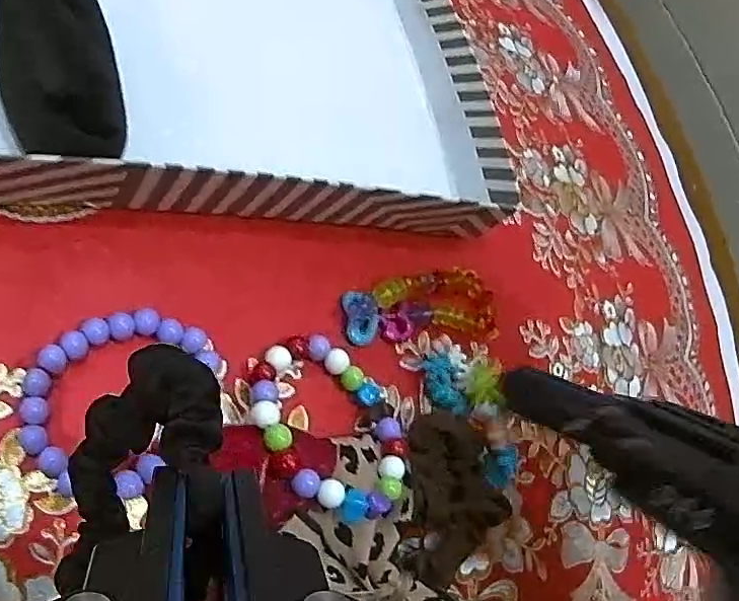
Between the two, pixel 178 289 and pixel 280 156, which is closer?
pixel 178 289

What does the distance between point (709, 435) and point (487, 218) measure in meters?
0.139

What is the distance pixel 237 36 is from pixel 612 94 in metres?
0.366

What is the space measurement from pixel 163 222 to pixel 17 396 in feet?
0.283

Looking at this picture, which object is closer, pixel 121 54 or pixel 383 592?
pixel 383 592

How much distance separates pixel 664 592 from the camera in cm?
33.5

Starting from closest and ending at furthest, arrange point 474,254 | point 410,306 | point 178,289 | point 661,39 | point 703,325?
point 178,289 < point 410,306 < point 474,254 < point 703,325 < point 661,39

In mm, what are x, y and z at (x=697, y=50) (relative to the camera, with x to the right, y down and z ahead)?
(480, -341, 738)

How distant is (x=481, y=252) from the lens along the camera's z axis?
32.1cm

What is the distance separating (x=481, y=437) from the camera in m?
0.253

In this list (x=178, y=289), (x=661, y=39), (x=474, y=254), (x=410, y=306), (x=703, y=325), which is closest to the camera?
(x=178, y=289)

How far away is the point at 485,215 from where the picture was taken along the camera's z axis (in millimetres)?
283

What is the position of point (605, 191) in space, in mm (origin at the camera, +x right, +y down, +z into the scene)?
(175, -79, 427)

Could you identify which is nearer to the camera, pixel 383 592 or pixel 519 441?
pixel 383 592

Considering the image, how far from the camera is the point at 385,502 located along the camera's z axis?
20.6cm

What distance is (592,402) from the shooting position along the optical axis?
8.87 inches

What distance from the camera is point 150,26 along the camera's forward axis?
25.1cm

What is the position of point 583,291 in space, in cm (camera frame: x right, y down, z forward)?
(13.1, -0.7, 36.5)

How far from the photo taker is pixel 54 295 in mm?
192

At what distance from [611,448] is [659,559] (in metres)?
0.215

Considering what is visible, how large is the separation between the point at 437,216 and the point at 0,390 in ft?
0.628

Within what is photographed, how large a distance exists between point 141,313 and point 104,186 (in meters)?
0.045

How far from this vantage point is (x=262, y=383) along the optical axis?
8.31 inches
